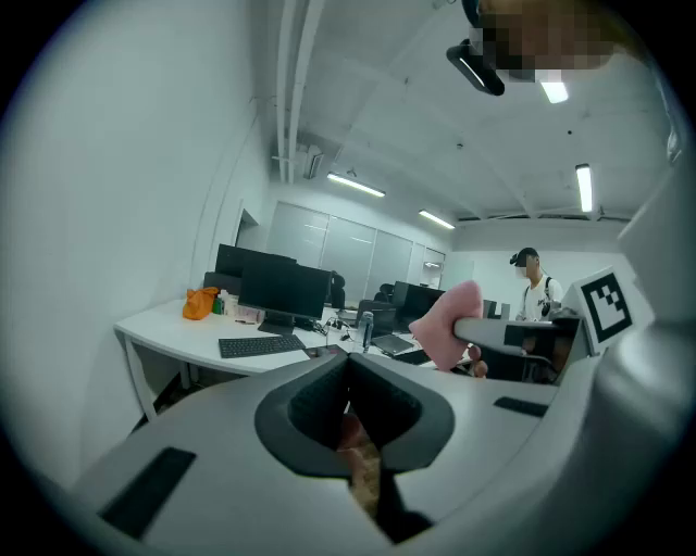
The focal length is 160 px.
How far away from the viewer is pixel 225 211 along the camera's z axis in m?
1.489

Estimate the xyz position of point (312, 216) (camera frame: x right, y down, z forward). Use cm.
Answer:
(-73.1, -127.7, 340.8)

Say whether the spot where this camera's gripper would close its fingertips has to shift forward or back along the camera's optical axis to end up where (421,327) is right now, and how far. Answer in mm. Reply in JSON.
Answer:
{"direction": "forward", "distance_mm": 78}

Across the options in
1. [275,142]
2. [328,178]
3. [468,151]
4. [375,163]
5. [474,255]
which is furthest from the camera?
[474,255]

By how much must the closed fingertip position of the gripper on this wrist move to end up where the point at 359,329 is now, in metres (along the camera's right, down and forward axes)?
(0.063, 0.244, 0.762)

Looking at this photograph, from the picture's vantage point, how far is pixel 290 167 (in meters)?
2.546

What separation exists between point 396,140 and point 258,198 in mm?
2661

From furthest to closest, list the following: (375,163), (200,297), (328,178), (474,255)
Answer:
(474,255)
(328,178)
(375,163)
(200,297)

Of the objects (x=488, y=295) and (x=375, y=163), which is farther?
(x=488, y=295)

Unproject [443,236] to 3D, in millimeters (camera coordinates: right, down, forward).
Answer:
(2996, -1221, 4606)

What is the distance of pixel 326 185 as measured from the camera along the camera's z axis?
3435 millimetres

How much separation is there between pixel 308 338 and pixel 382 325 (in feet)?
1.894

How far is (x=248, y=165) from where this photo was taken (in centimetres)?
171.3

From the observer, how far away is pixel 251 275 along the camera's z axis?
0.920m

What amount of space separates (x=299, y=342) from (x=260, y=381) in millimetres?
873

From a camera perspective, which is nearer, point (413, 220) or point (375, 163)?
point (375, 163)

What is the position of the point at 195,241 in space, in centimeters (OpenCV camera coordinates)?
(-124.7, -28.0, 106.2)

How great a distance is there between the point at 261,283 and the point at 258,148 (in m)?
2.142

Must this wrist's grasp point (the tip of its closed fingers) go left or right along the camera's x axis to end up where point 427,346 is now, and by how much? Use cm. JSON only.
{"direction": "right", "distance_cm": 9.3}

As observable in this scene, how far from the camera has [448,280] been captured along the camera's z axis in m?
4.623

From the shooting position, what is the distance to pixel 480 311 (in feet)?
0.510

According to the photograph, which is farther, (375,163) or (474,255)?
(474,255)

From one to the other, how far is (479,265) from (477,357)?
526.7 centimetres

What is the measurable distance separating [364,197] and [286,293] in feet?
11.465

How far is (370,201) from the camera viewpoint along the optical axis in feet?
12.362

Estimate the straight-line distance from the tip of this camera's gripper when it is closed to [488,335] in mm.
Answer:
135

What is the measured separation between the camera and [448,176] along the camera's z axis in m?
2.930
